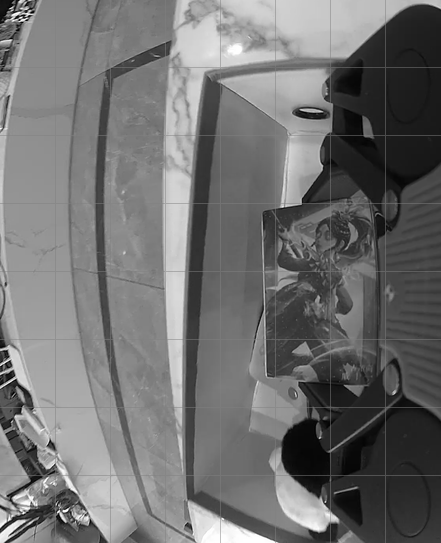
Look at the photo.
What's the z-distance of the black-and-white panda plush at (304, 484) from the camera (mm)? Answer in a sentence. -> The range from the camera to the black-and-white panda plush at (304, 484) is 138mm.
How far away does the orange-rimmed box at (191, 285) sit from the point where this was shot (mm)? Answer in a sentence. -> In this image, the depth of the orange-rimmed box at (191, 285) is roughly 145mm.
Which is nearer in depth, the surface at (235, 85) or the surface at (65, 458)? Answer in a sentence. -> Out of the surface at (235, 85) and the surface at (65, 458), closest to the camera is the surface at (235, 85).
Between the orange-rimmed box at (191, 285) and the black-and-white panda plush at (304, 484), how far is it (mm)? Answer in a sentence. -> As the crow flies, the black-and-white panda plush at (304, 484) to the orange-rimmed box at (191, 285) is 135mm.
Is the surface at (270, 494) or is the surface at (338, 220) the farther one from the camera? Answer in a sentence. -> Between the surface at (270, 494) and the surface at (338, 220), the more distant from the lens is the surface at (270, 494).
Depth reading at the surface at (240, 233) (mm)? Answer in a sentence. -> The distance between the lens and the surface at (240, 233) is 175mm.
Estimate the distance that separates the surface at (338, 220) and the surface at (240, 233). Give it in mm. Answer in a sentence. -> As the crow flies, the surface at (338, 220) to the surface at (240, 233) is 69mm.
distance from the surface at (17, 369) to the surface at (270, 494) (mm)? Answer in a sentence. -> A straight line from the surface at (17, 369) to the surface at (270, 494) would be 1256mm long.
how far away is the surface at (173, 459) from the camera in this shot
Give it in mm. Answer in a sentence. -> In this image, the depth of the surface at (173, 459) is roughly 1071mm.
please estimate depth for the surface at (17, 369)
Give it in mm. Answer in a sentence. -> Judging by eye, the surface at (17, 369) is 1016mm from the camera.
